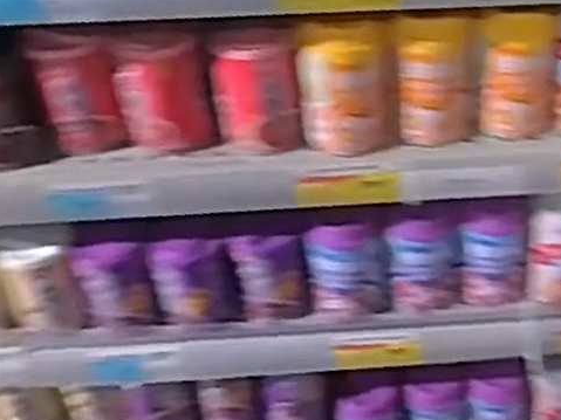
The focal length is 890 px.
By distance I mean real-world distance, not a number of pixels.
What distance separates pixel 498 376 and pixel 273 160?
348mm

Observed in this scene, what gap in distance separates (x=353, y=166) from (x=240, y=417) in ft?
1.167

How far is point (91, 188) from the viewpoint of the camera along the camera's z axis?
2.349 ft

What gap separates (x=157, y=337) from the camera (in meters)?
0.854

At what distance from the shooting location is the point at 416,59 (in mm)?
651

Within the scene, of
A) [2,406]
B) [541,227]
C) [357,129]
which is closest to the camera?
[357,129]

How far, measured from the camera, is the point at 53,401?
945mm

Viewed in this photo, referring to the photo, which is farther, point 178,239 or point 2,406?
point 2,406

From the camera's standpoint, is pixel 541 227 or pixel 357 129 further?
pixel 541 227

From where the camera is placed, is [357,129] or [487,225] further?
[487,225]

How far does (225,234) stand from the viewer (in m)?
0.795

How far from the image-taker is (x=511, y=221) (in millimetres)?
759

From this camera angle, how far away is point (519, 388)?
0.897 m

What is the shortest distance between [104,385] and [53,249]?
6.78 inches

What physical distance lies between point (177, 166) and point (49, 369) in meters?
0.275

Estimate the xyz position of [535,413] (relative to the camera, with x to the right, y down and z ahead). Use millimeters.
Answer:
(272, 218, 941)

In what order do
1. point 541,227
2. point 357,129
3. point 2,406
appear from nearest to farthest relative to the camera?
1. point 357,129
2. point 541,227
3. point 2,406

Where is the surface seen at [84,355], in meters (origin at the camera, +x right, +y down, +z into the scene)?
(-0.168, 0.127, 0.870)

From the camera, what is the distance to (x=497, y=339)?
2.735ft

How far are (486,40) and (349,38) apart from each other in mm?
102

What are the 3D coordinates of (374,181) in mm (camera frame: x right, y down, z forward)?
(74, -22, 696)

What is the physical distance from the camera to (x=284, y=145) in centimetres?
71.1

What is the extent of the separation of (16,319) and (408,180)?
38.1cm
